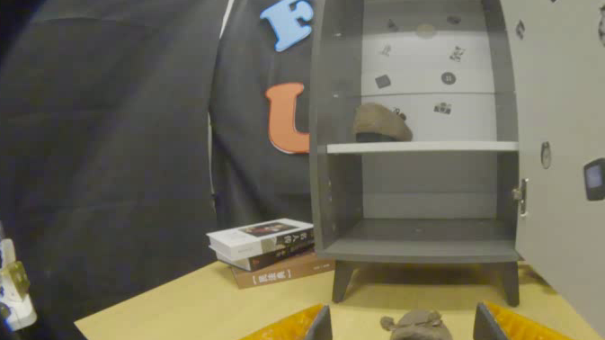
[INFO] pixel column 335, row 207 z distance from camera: 55.4 centimetres
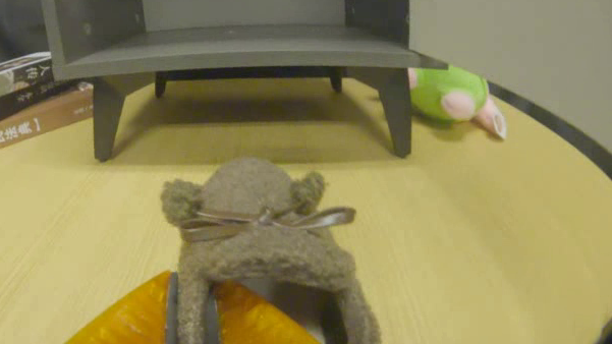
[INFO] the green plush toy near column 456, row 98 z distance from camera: 40.2 centimetres
